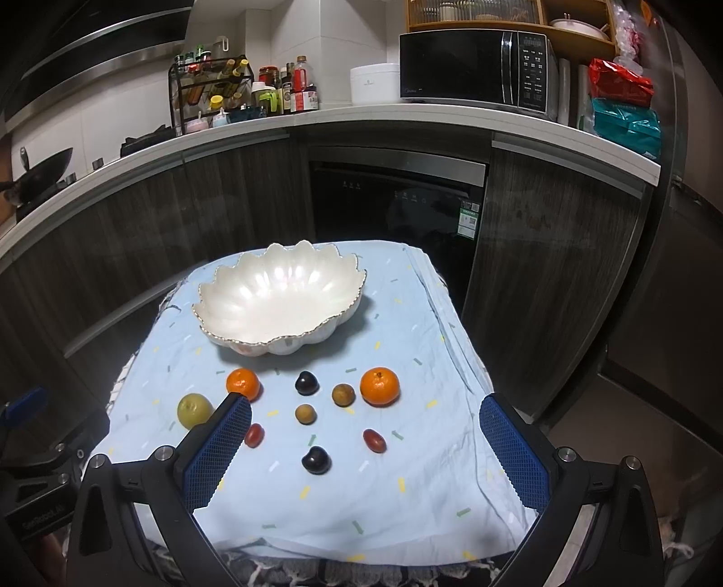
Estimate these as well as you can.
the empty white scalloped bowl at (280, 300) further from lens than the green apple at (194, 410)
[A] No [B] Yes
B
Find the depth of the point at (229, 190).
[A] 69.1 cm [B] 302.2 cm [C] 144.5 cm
A
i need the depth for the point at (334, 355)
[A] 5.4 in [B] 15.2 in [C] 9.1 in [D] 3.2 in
B
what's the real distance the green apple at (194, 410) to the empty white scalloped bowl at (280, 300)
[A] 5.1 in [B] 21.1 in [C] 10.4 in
C
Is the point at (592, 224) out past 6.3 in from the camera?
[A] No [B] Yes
B
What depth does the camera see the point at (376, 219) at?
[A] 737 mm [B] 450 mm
A
